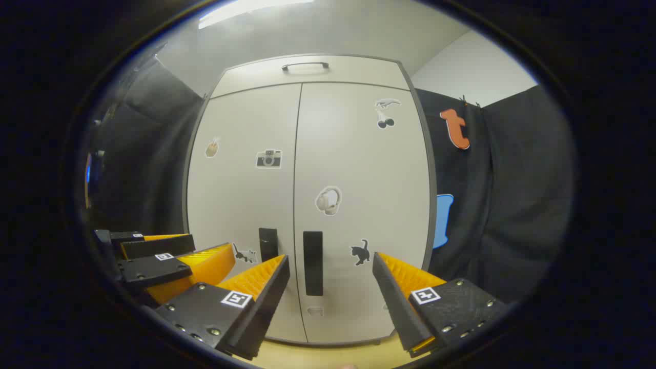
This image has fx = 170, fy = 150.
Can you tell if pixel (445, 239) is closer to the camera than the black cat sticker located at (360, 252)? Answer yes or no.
No
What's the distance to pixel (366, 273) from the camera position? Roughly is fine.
It's about 0.25 metres away.
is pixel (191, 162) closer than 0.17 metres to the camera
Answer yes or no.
No
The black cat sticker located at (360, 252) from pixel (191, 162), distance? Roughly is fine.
~0.41 metres
